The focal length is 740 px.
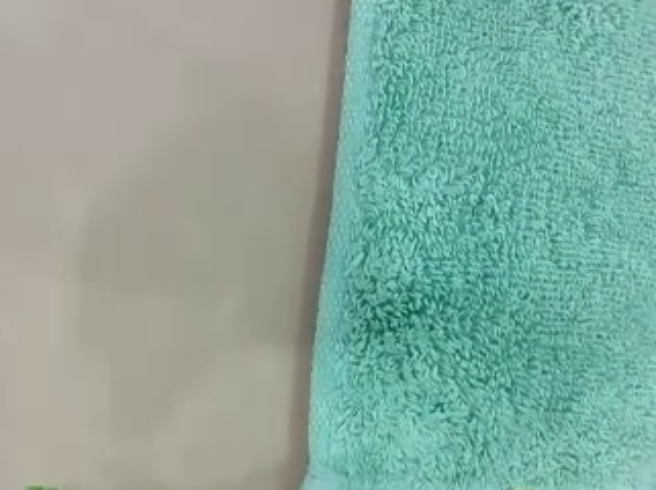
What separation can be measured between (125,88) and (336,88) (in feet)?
0.148

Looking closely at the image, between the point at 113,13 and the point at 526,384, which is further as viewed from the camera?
the point at 526,384

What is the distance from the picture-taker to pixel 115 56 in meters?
0.151

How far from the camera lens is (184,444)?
0.164 metres

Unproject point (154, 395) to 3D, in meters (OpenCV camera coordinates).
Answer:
(-0.039, 0.034, 0.162)

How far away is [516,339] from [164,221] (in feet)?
0.277

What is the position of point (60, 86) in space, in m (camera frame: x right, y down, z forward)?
(-0.057, -0.035, 0.150)

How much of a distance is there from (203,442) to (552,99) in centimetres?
11.3

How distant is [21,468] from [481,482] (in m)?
0.112

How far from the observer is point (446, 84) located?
15.9 centimetres

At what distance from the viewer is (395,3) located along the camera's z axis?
0.156m

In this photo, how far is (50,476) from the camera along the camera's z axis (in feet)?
0.531

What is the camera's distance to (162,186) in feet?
0.512

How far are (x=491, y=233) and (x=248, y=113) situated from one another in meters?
0.060

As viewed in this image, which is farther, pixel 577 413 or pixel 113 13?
pixel 577 413

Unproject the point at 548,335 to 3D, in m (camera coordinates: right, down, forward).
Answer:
(0.052, 0.021, 0.169)

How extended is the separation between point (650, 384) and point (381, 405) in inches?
2.80

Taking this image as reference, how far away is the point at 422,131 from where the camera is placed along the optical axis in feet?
0.523

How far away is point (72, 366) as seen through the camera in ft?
0.521

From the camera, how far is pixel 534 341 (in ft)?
0.554
